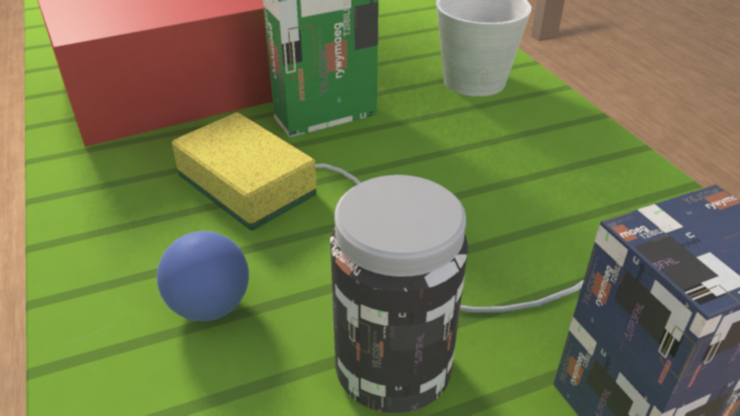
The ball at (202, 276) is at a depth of 394 mm.
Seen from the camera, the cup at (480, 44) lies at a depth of 617 mm.
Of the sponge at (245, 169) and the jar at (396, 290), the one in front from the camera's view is the jar.
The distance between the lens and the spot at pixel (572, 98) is 659 mm.
